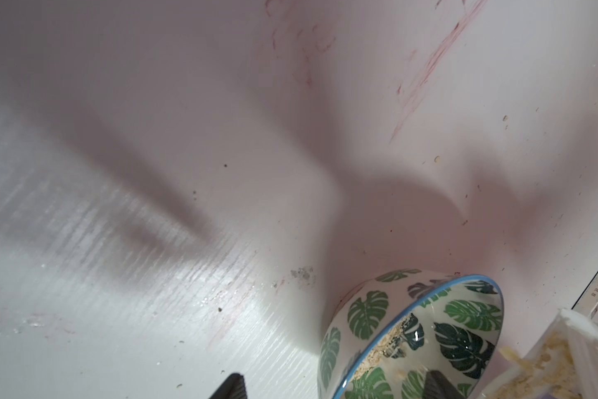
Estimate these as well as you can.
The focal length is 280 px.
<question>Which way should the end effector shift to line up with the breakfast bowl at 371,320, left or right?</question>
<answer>I'm going with right.</answer>
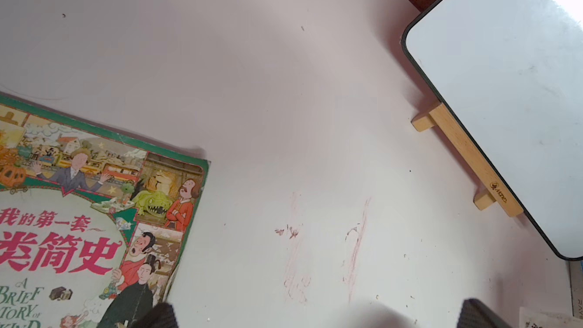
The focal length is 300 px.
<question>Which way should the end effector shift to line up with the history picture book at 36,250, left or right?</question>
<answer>I'm going with left.</answer>
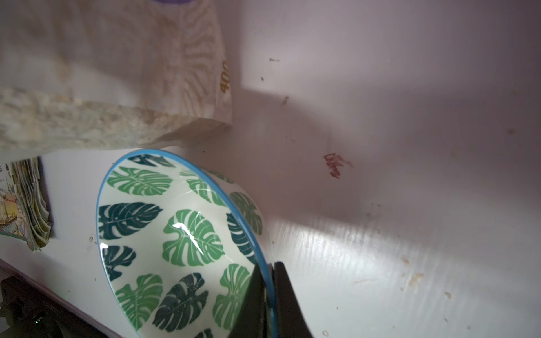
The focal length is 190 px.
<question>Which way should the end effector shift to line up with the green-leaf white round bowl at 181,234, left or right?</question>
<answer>I'm going with left.</answer>
